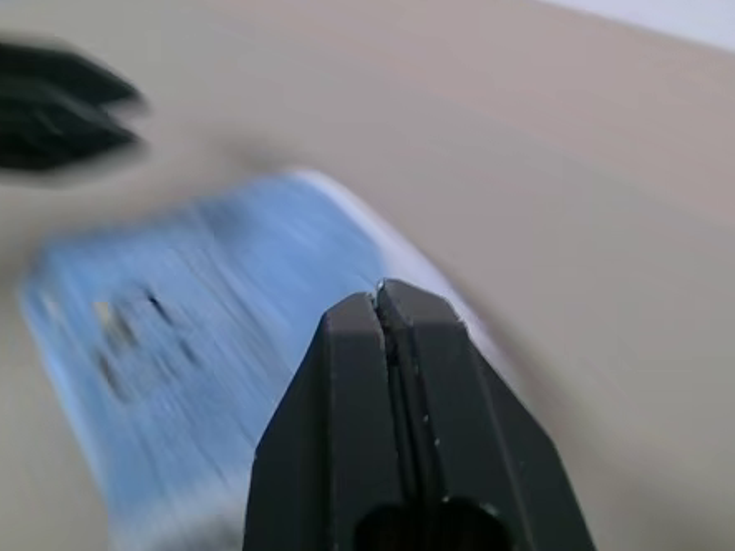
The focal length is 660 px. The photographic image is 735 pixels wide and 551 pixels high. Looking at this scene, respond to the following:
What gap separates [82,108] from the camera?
19.7 cm

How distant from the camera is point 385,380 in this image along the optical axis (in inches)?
2.75

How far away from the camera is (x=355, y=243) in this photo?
23.6cm

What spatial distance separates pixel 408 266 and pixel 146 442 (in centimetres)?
10.7

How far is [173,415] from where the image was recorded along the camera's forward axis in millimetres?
177

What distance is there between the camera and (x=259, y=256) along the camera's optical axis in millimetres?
230

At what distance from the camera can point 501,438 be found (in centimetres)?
6.5

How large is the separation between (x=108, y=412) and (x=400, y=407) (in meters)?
0.137

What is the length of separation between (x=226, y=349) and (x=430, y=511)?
14.5 cm

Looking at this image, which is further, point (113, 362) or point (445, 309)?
point (113, 362)

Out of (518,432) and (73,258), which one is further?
(73,258)

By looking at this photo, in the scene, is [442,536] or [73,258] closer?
[442,536]

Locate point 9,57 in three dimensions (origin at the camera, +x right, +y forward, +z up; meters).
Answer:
(-0.124, 0.215, 0.075)

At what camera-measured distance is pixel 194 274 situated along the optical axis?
8.76 inches

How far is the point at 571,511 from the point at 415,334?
0.024 m

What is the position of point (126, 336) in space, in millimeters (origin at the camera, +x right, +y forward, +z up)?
(-76, 201, -19)

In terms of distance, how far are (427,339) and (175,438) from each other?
119 mm

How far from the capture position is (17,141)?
0.189 m

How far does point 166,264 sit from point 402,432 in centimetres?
17.7

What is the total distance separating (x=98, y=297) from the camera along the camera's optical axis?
0.702 ft

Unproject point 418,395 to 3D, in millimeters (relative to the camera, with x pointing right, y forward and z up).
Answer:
(5, 68, -12)
